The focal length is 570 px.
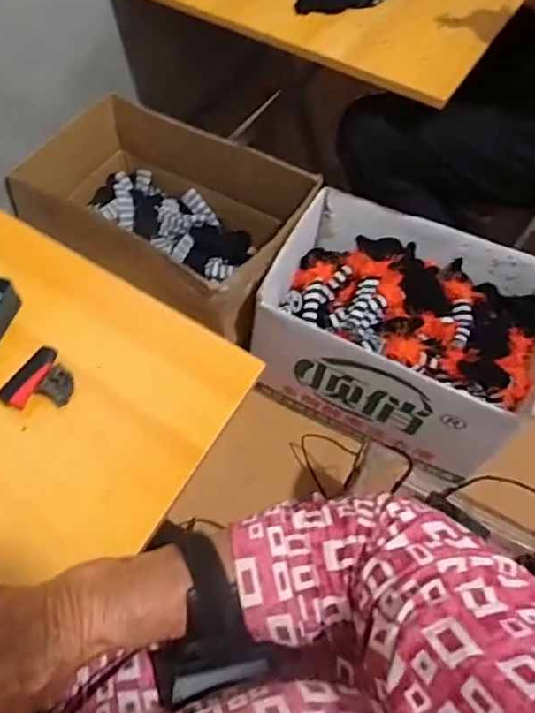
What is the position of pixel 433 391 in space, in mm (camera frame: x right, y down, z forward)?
(214, 39, 802)

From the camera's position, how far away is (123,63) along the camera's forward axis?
1.016m

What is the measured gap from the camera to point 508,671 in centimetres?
26.3

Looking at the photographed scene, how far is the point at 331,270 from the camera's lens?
92.0 cm

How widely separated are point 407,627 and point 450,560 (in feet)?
0.161

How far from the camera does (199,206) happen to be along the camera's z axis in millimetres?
1146

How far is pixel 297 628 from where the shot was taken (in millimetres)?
373

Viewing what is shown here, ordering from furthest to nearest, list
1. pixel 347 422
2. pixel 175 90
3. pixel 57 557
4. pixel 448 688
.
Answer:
pixel 175 90, pixel 347 422, pixel 57 557, pixel 448 688

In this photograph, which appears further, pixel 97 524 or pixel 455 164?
pixel 455 164

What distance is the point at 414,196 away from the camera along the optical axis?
903mm

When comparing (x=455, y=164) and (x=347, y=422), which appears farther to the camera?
(x=347, y=422)

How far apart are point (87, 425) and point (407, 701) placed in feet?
0.945

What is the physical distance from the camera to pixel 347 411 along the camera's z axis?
939 mm

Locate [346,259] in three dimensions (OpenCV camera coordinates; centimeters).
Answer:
(12.4, -16.2, 92.7)

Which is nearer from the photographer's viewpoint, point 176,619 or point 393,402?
point 176,619

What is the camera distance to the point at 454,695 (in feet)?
0.881

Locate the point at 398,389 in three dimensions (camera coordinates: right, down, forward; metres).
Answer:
(0.174, 0.038, 0.826)

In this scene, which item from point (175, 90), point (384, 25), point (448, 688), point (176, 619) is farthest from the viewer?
point (175, 90)

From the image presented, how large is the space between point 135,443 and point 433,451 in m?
0.607

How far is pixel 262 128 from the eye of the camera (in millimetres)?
1128

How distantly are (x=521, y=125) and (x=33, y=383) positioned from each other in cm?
70.2

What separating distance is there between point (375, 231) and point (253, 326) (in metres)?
0.268

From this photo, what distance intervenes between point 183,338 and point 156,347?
0.081 ft
